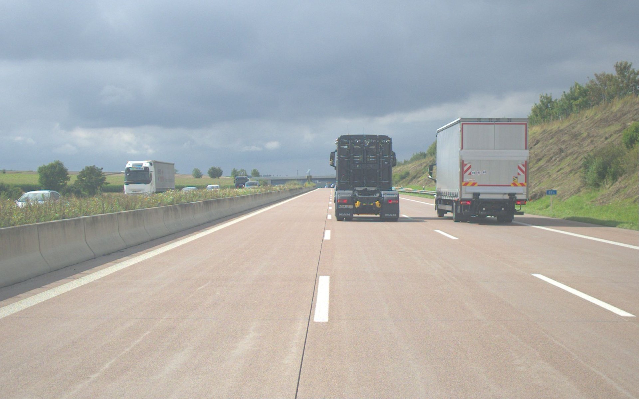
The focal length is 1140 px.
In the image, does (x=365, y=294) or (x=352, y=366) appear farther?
(x=365, y=294)

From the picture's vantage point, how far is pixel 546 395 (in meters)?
8.20

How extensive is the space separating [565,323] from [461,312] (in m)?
1.40

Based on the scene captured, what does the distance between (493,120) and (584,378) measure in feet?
107

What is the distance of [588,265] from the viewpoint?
21017 millimetres

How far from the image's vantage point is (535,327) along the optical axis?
12127mm

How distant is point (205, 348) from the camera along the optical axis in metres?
10.5

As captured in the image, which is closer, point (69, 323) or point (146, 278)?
point (69, 323)

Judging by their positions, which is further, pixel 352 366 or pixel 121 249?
pixel 121 249

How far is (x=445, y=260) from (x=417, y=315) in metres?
9.00

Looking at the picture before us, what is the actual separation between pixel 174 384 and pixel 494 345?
11.5 feet

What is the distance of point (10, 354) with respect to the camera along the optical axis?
9.92m

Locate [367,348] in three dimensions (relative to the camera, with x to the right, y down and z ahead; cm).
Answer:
(45, 138, 1037)

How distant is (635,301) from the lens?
48.7 ft

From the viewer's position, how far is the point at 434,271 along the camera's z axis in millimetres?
19315

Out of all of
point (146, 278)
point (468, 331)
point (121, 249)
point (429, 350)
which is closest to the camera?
point (429, 350)

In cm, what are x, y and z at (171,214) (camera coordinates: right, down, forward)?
(-416, 55, 3261)

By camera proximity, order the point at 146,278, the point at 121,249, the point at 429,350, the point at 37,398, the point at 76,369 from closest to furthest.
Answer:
the point at 37,398 → the point at 76,369 → the point at 429,350 → the point at 146,278 → the point at 121,249

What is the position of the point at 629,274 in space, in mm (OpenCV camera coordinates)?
(5188, 1306, 18955)

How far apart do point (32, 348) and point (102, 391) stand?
2.22 m

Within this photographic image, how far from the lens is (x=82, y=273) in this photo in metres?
18.6

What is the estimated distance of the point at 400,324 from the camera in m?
12.3

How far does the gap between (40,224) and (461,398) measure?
38.8ft
